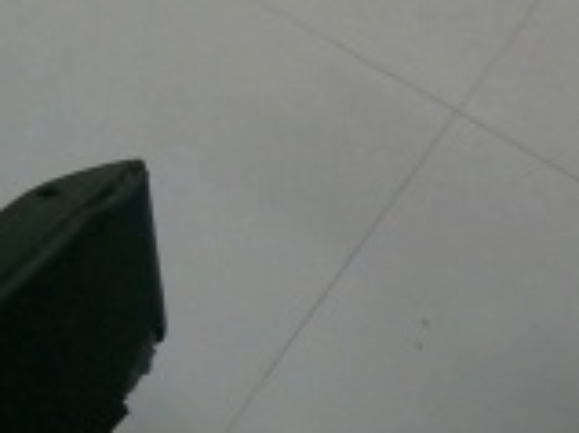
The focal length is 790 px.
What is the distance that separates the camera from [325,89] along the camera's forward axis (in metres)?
0.205

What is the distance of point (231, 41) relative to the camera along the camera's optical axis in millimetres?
219

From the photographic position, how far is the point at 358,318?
18.2 cm

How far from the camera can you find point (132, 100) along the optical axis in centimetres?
22.3

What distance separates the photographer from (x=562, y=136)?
17.9 cm

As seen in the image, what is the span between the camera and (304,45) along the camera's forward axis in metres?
0.211

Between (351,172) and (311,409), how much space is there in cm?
5.5

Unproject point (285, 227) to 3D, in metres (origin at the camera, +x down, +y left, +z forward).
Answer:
(0.002, 0.000, 0.196)

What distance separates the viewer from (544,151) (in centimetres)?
17.9

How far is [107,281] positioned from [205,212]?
0.119 metres

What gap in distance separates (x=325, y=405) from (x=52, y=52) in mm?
128

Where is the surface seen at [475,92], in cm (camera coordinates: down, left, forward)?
(-3.0, -4.6, 19.0)

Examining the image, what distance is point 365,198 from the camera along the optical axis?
19.1 cm

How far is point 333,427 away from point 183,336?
0.042m

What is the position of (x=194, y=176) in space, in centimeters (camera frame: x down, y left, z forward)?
(-1.0, 2.2, 20.9)

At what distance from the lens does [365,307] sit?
0.183 meters
